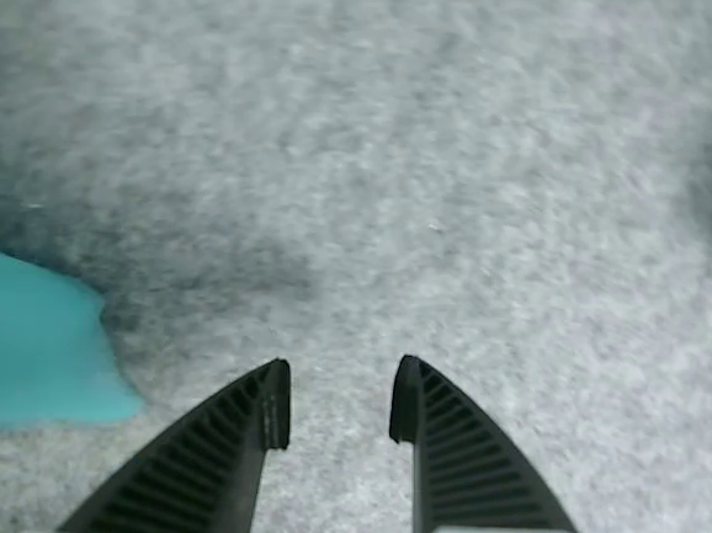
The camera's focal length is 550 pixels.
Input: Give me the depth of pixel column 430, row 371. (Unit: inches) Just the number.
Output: 4.8
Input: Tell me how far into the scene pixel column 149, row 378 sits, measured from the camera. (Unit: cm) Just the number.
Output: 16.7
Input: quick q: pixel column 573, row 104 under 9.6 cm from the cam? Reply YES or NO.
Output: NO.
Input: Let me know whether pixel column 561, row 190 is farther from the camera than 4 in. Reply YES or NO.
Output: YES.
